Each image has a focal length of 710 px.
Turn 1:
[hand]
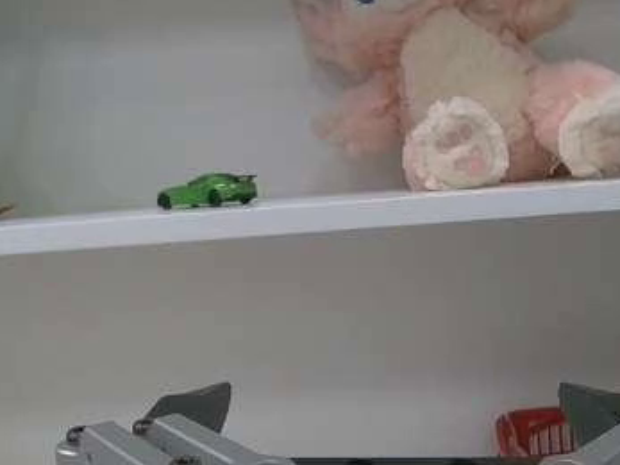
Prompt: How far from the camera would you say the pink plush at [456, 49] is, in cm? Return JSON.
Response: {"answer_cm": 55.8}

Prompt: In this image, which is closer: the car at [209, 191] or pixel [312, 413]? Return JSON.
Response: {"answer": "car at [209, 191]"}

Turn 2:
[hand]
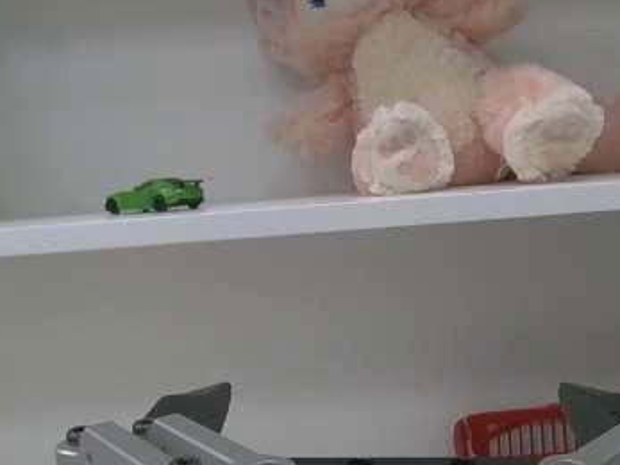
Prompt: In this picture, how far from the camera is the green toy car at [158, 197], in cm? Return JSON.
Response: {"answer_cm": 52.0}

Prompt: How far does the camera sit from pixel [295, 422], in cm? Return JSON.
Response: {"answer_cm": 71.2}

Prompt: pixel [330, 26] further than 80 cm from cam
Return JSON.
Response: {"answer": false}

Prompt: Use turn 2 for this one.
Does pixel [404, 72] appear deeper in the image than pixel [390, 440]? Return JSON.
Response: {"answer": false}

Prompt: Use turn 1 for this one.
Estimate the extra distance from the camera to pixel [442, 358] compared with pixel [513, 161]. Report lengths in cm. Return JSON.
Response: {"answer_cm": 15.3}

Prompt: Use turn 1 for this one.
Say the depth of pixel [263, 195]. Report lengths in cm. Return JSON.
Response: {"answer_cm": 69.4}

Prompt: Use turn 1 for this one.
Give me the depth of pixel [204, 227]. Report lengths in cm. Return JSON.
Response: {"answer_cm": 45.8}

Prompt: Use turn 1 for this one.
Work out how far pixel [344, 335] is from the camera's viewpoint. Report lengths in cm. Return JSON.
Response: {"answer_cm": 70.1}

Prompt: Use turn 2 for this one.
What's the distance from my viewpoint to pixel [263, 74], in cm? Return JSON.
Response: {"answer_cm": 68.1}

